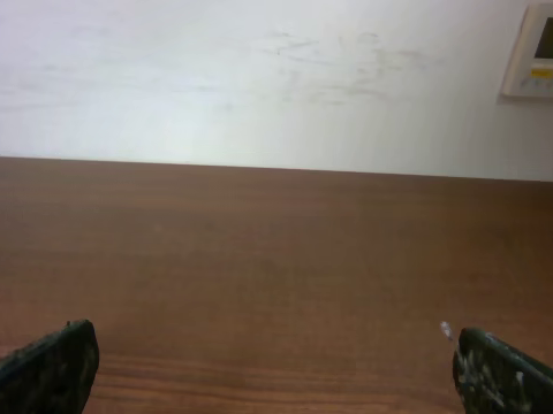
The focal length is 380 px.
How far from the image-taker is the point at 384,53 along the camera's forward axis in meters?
0.55

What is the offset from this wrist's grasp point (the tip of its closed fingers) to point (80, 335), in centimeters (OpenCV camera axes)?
(-4.6, -0.4, -0.7)

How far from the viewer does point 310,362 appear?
29.2cm

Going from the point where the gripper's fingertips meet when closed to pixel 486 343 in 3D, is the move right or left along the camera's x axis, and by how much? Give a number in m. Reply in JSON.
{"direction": "right", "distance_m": 0.046}

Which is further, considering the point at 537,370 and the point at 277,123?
the point at 277,123

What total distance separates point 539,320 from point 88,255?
0.45 metres

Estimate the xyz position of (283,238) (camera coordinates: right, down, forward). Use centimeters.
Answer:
(0.9, 3.8, 44.3)

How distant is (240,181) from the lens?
0.58 meters

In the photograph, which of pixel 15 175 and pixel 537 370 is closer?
pixel 537 370

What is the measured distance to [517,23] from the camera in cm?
53.1

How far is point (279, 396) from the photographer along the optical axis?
0.27m

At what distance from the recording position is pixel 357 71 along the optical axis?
562 mm

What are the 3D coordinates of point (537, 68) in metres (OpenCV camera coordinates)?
(0.397, -0.211, 0.559)

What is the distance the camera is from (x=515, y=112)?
591 millimetres

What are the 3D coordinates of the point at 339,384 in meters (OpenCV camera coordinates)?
(0.047, 0.132, 0.276)

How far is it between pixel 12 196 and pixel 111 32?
26.9cm

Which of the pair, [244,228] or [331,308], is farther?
[244,228]

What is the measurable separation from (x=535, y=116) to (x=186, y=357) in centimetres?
63.1

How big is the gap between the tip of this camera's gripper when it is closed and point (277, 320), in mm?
244

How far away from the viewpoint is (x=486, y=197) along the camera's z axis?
57.1 cm

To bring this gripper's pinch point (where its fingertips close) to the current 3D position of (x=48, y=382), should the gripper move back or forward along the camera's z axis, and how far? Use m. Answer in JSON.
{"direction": "back", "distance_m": 0.019}

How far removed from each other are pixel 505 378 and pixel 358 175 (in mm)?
558

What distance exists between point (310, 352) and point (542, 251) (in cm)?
33.3

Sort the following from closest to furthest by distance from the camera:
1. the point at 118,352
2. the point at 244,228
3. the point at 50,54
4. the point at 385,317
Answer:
the point at 118,352
the point at 385,317
the point at 244,228
the point at 50,54

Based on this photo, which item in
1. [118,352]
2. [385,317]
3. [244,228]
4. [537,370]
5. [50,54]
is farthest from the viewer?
[50,54]

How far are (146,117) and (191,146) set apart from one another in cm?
8.3

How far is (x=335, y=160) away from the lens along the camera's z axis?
2.063 ft
